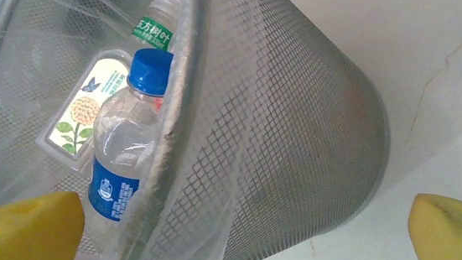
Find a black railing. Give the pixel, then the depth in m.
can't see any black railing
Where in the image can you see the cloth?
not found
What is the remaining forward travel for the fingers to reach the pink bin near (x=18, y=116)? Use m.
can't see any pink bin
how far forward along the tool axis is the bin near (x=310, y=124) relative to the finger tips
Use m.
~0.082 metres
